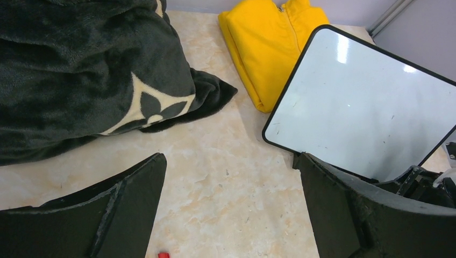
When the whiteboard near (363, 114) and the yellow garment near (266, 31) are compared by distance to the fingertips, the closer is the whiteboard.
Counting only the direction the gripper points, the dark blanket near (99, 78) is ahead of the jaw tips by 11.8 cm.
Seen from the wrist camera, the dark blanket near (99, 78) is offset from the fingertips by 14.1 cm to the left.
